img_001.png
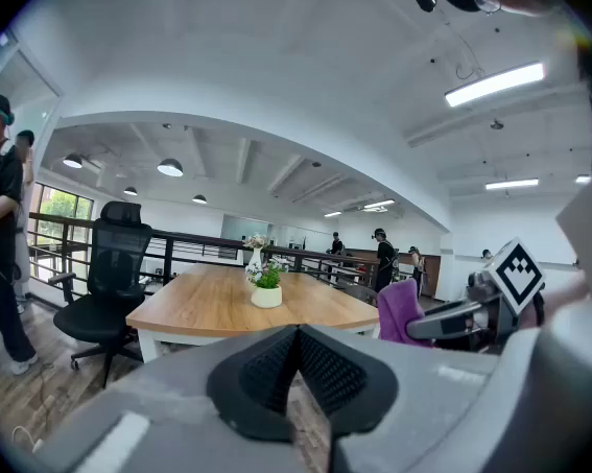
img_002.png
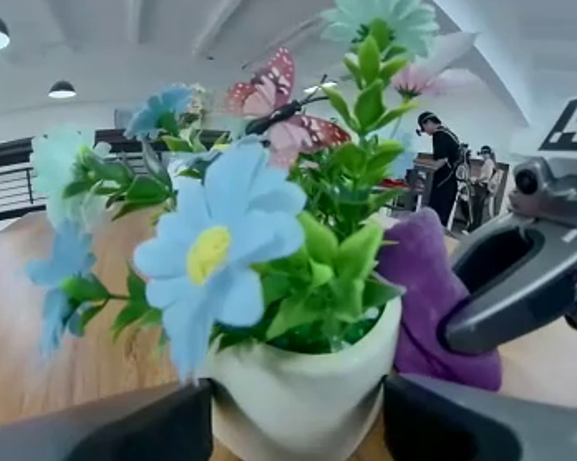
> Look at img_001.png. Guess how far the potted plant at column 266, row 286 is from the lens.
58.5 cm
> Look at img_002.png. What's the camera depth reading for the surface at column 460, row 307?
11.9 cm
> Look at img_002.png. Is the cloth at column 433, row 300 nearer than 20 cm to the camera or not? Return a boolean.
True
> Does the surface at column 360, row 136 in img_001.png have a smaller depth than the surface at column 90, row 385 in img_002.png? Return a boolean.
False
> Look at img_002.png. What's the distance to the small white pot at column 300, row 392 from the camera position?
7.3 cm
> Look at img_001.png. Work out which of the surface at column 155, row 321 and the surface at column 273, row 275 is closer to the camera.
The surface at column 155, row 321
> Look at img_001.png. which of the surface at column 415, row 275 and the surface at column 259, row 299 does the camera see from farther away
The surface at column 415, row 275
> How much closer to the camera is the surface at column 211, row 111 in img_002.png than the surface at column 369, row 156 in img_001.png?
148.9 cm
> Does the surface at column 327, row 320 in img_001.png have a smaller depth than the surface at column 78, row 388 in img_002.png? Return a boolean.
False
